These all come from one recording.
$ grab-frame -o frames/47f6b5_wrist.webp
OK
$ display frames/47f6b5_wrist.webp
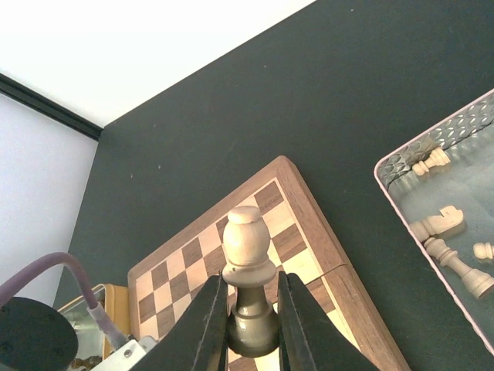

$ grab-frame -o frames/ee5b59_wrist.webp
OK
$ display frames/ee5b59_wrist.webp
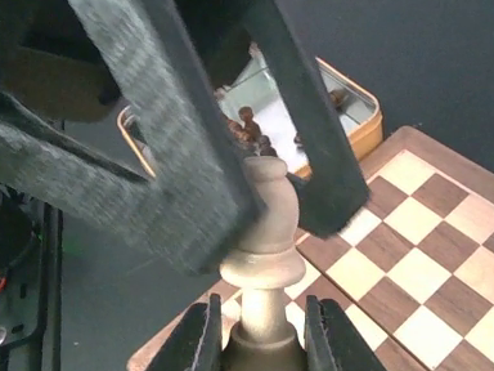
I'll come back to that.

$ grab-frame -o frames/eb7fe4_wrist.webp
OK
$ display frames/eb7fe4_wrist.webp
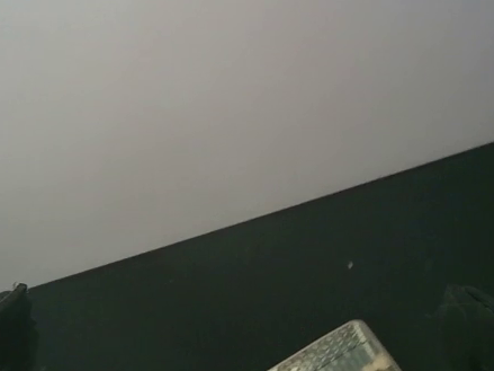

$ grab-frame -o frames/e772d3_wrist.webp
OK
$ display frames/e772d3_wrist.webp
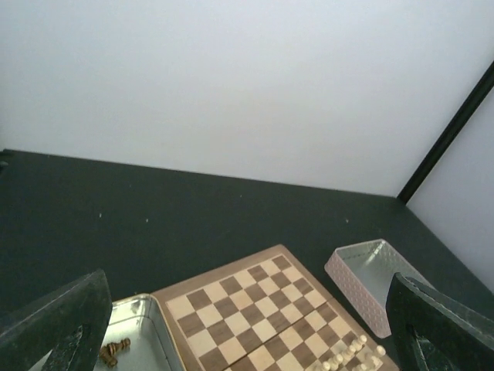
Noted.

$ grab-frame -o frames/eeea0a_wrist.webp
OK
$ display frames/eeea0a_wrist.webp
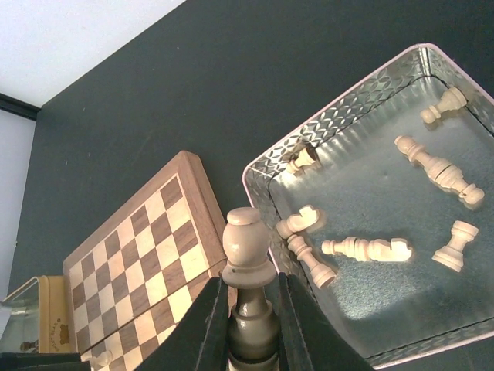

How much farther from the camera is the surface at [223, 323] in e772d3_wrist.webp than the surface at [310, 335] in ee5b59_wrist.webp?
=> 14.1 inches
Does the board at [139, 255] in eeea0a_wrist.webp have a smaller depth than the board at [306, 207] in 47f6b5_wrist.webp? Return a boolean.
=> False
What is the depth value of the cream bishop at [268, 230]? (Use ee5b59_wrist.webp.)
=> 3.2 inches
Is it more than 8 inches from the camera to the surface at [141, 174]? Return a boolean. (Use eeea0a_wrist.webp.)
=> True
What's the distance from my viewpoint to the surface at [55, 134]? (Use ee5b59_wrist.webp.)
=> 3.5 inches
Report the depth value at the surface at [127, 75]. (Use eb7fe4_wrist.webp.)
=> 24.8 inches
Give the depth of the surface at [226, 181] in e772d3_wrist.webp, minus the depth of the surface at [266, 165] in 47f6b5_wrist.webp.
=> 17.4 inches
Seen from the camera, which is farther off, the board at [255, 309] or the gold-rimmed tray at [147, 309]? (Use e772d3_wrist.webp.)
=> The board
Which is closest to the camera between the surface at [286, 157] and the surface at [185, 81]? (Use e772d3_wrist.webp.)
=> The surface at [185, 81]
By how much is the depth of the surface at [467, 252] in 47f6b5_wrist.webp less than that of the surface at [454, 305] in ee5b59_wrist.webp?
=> 3.7 inches
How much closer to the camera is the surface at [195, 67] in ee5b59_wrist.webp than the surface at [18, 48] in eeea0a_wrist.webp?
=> 20.2 inches
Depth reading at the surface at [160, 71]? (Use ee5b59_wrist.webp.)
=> 2.9 inches
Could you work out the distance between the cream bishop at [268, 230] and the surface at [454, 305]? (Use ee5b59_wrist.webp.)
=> 11.0 inches
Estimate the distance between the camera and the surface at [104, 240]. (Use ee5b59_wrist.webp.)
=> 18.1 inches
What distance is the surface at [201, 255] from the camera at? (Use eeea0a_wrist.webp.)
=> 12.0 inches
